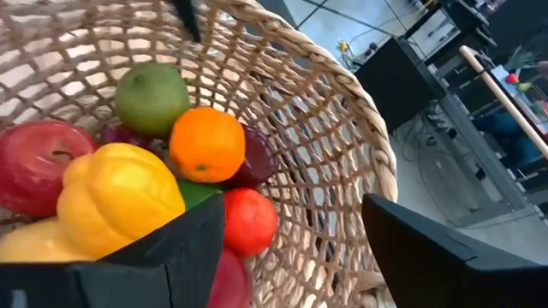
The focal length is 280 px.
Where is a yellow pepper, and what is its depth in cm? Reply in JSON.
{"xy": [121, 199], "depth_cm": 18.2}
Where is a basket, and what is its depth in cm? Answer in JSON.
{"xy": [74, 42], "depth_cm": 23.3}
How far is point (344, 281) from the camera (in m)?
0.216
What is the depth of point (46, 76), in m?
0.242
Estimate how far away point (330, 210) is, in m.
0.290
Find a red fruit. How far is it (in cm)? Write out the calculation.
Position in the image: (43, 144)
Opposite edges: (48, 121), (48, 216)
Size in pixels = 216 - 121 = 95 px
True size ~ 7.3 cm
Distance = focal length * true size / size in pixels = 280 * 7.3 / 95 = 21.5 cm
